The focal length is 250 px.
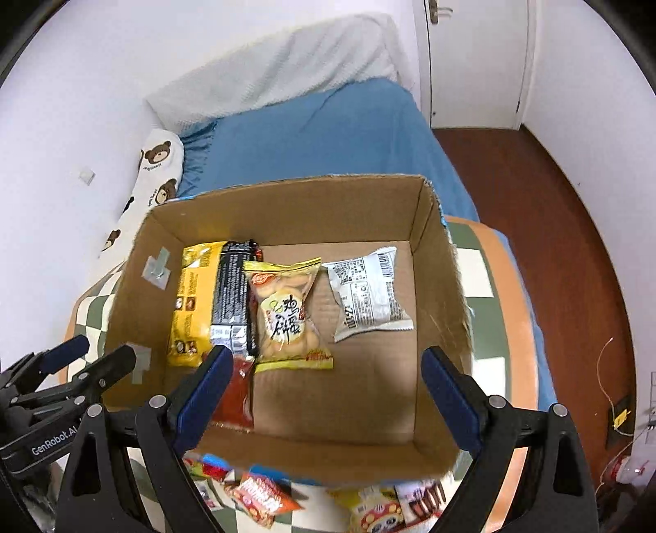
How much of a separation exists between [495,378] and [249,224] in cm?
32.9

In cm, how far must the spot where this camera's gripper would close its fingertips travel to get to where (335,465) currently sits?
10.6

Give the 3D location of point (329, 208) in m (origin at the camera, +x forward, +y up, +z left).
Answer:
(0.260, 0.073, -0.003)

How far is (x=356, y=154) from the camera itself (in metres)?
0.850

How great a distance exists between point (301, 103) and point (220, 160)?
0.539 metres

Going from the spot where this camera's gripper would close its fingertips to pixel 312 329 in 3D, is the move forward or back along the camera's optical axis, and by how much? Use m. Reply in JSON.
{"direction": "forward", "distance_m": 0.127}

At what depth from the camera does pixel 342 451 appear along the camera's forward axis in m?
0.192

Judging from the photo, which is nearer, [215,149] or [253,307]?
[253,307]

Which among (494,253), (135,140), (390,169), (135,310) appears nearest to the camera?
(135,310)

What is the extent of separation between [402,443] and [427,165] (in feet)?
2.649

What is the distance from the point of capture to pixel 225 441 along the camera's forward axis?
0.184m

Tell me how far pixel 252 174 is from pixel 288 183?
84.1 cm

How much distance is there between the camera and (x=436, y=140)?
2.686ft

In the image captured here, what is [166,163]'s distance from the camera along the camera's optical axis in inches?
41.05

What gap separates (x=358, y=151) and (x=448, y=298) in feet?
2.719

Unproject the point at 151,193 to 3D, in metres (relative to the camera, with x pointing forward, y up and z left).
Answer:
(0.991, 0.426, 0.873)

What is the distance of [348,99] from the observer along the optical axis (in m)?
1.040

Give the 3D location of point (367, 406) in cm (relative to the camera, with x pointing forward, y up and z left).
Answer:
(23.3, -13.0, -4.2)

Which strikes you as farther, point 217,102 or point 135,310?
point 217,102

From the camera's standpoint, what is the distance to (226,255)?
0.935 ft

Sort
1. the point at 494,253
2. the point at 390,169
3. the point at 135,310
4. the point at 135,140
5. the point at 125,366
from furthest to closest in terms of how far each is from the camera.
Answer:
the point at 135,140 > the point at 390,169 > the point at 494,253 > the point at 135,310 > the point at 125,366

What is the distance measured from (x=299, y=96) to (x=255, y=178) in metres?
0.686

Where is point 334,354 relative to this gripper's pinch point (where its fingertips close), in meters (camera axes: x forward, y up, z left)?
(0.129, -0.044, -0.008)

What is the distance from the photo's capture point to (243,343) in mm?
254

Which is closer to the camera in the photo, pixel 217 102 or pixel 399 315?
pixel 399 315

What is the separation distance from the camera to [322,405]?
0.239m

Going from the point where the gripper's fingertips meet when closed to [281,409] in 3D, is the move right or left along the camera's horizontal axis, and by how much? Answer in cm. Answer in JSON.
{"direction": "left", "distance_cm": 4.9}
